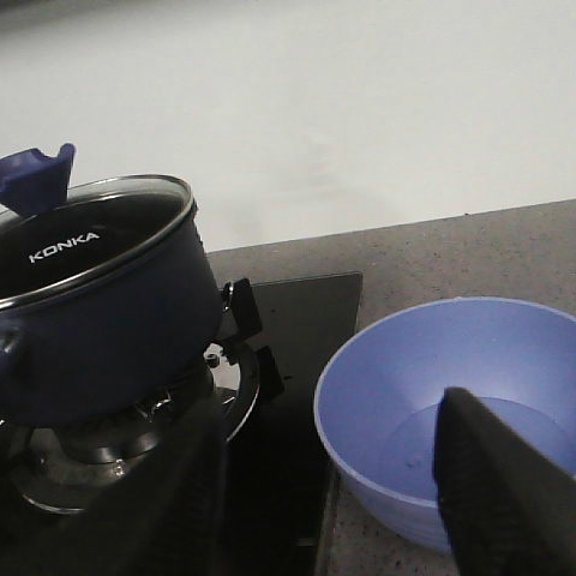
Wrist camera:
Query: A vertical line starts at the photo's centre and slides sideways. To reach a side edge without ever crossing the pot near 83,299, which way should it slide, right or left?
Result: Right.
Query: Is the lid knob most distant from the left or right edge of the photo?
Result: Right.
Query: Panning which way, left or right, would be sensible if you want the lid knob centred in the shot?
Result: Left.
